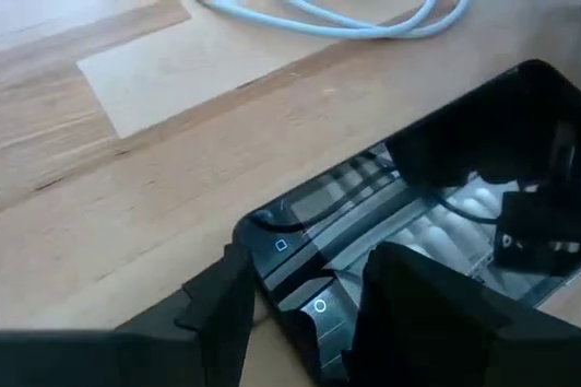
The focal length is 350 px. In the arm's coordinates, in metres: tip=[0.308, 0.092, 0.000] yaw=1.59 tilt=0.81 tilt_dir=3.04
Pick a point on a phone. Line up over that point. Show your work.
Phone: pixel (453, 234)
Where the gripper would land: (319, 268)
Error right in the image ≈ 0.048 m
Error up in the image ≈ 0.013 m
Image right, in the arm's axes = (cos(yaw), sin(yaw)) = (cos(1.59), sin(1.59)) = (-0.019, 1.000)
Image up, in the arm's axes = (-sin(yaw), cos(yaw)) = (-1.000, -0.019)
Move = error right × image right + error up × image up = 0.048 × (-0.019, 1.000) + 0.013 × (-1.000, -0.019) = (-0.014, 0.048) m
Target = tip + move = (0.308, 0.092) + (-0.014, 0.048) = (0.294, 0.140) m
Length of the move = √((-0.014)² + 0.048²) = 0.050 m
Lined up before the move (within 0.02 m)? 0.050 ≥ 0.02, so no
